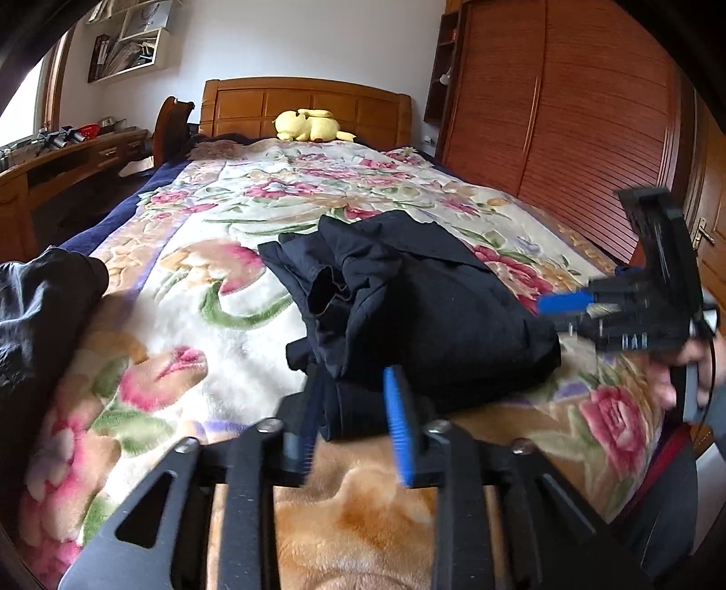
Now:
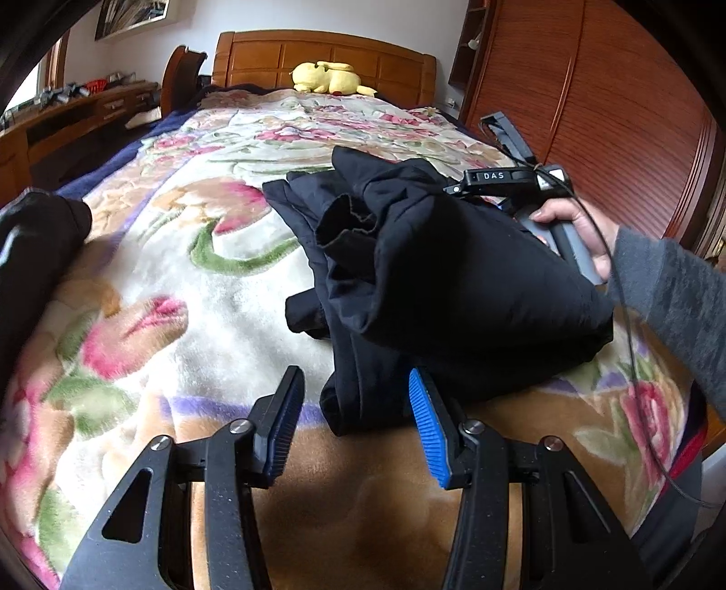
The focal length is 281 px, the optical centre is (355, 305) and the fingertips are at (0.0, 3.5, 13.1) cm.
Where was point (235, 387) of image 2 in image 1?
[251, 412]
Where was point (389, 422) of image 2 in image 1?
[369, 432]
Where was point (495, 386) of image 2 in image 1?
[458, 402]
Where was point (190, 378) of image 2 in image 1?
[217, 407]
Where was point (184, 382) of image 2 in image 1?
[212, 411]
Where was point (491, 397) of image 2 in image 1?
[457, 409]
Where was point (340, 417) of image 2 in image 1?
[328, 429]
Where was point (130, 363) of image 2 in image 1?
[165, 399]
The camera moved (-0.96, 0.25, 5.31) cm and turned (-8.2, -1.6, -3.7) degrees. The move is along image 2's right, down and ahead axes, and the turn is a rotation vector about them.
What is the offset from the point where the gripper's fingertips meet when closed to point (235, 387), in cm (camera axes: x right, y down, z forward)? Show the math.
Same point in image 1: (251, 412)
Lens distortion: too large to triangulate
Depth by eye: about 12.3 cm
Right of the camera: about -5.8 cm
Down from the camera: about 4.0 cm
Offset = (right, down, depth) - fingertips = (-5.8, 4.0, 12.3) - (0.0, 3.5, 13.1) = (-5.8, 0.5, -0.8) cm
Is that point where the fingertips would close? no
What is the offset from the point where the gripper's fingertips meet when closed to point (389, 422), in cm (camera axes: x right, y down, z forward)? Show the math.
Same point in image 1: (369, 432)
Lens distortion: too large to triangulate
Depth by eye: about 11.5 cm
Right of the camera: about 1.5 cm
Down from the camera: about 5.1 cm
Offset = (right, down, depth) - fingertips = (1.5, 5.1, 11.5) - (0.0, 3.5, 13.1) = (1.5, 1.6, -1.6) cm
Is that point where the fingertips would close? maybe
